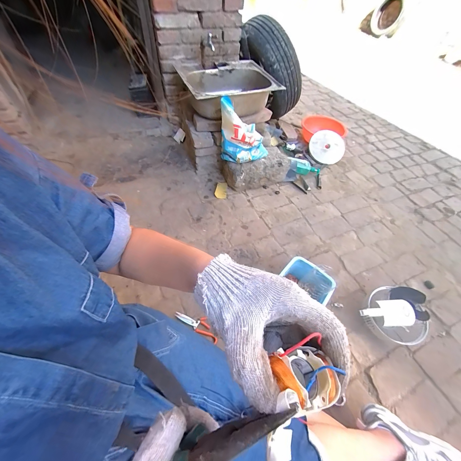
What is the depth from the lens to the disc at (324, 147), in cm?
158.8
